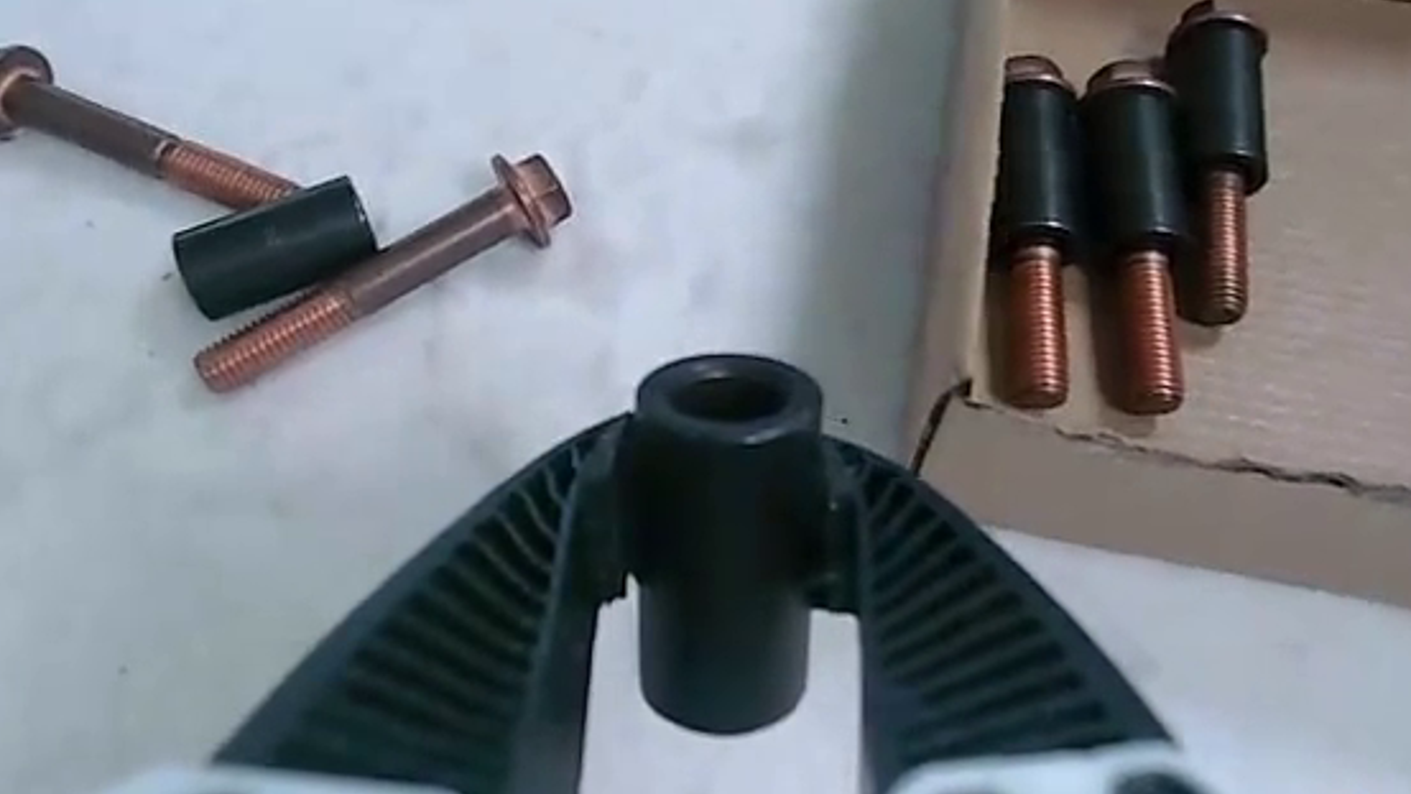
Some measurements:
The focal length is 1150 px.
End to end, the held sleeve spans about 4 cm.
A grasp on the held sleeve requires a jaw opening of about 2 cm.
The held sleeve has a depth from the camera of 12 cm.
